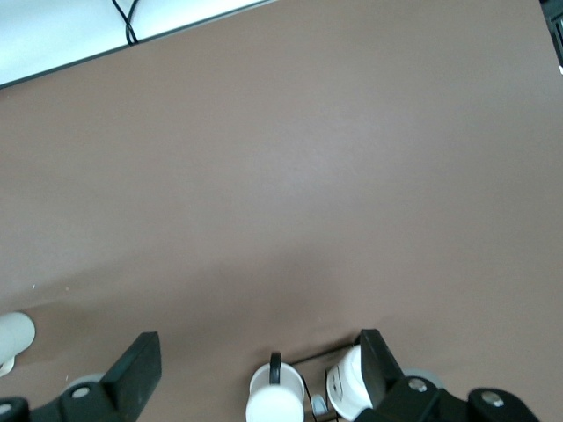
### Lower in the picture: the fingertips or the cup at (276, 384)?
the cup at (276, 384)

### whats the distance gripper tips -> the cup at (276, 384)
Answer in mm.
435

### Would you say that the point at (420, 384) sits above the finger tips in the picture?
no

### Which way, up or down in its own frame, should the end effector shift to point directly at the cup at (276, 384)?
down

